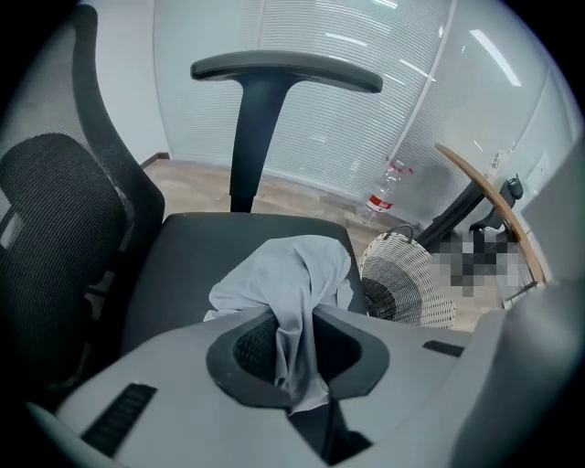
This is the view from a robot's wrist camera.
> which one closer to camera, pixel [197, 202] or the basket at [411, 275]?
basket at [411, 275]
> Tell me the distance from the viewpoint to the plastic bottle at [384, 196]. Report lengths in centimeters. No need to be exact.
86
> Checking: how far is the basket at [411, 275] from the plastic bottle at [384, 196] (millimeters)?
603
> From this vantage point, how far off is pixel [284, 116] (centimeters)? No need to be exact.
82
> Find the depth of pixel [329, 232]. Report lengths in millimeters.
290
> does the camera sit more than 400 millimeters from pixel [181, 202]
Yes
